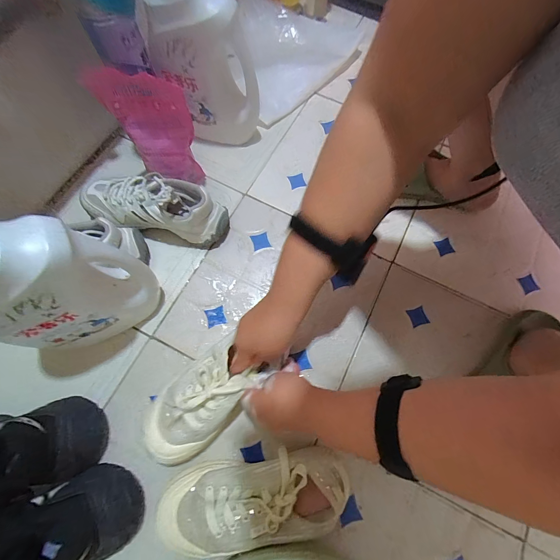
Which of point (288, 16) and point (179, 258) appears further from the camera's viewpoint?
point (288, 16)

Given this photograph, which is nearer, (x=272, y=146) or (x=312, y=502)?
(x=312, y=502)

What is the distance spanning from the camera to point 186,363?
0.46 metres

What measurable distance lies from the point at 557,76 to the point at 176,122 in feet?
1.45

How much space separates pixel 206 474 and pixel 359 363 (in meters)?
0.26

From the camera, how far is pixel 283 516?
35.3cm

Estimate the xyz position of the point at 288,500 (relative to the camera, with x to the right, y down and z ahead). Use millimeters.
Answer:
(11, 268, 359)

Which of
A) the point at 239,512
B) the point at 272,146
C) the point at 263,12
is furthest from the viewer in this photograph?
the point at 263,12

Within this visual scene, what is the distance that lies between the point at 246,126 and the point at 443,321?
0.51 meters

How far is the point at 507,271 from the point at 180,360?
0.58 metres

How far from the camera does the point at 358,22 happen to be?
0.73 m

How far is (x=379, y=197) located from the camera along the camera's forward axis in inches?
10.79

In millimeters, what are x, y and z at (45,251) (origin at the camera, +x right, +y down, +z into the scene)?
(-220, -27, 277)

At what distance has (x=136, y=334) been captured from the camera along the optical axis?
47.2 centimetres

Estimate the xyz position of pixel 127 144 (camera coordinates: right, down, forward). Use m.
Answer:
(-0.300, -0.267, 0.576)

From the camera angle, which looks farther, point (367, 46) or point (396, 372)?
point (367, 46)

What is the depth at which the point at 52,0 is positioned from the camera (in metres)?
0.35

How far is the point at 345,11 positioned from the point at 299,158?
49.0 centimetres

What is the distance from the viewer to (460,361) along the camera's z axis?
45.2 cm

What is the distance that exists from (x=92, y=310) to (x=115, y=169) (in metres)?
0.32

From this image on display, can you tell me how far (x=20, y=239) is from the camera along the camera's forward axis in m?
0.27

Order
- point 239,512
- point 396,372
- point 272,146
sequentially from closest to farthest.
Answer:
1. point 239,512
2. point 396,372
3. point 272,146

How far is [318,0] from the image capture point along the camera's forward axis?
2.291ft
